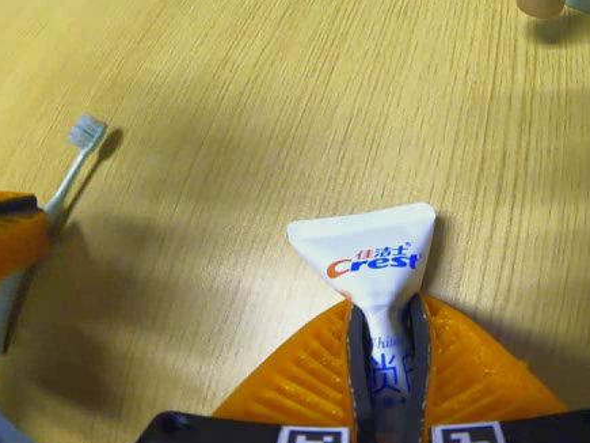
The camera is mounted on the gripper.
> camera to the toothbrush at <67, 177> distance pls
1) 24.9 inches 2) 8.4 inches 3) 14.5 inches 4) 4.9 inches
2) 8.4 inches
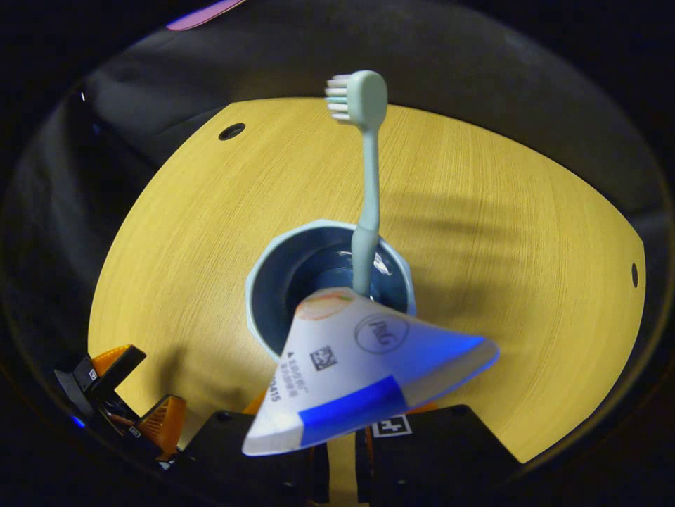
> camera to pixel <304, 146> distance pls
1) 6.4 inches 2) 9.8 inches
2) 9.8 inches
